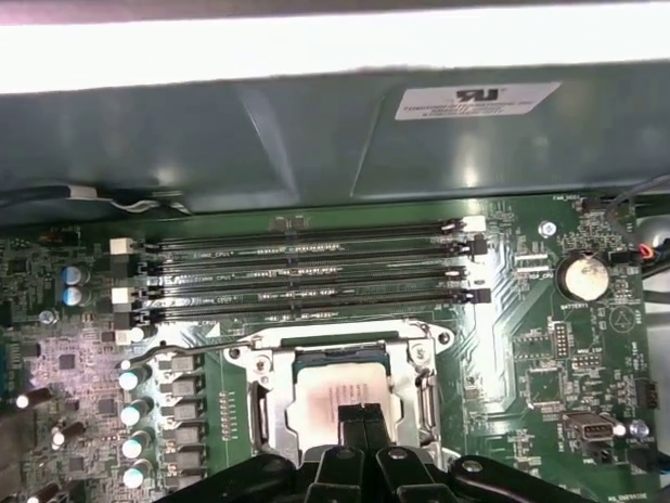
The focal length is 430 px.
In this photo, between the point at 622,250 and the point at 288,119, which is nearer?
the point at 288,119

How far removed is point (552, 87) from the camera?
0.08m

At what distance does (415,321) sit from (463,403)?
44mm

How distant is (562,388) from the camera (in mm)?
195

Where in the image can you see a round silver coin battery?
(584,275)

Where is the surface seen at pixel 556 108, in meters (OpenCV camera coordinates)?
(0.050, -0.032, 0.096)

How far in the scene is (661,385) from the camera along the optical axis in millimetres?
210

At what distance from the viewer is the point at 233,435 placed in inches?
7.46

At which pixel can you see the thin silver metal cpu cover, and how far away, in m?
(275, 396), 0.184 m

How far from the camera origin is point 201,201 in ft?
0.61

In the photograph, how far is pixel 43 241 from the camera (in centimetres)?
19.0

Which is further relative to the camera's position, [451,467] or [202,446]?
[202,446]

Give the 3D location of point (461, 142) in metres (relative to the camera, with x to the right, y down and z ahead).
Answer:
(0.034, -0.029, 0.117)

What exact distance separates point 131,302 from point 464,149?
5.56 inches

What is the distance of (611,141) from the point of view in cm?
12.7

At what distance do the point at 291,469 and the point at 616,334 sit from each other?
169mm

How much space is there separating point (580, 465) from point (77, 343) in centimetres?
23.4

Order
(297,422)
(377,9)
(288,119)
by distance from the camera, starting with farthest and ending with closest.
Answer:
1. (297,422)
2. (288,119)
3. (377,9)

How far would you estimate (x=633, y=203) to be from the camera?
0.20 m
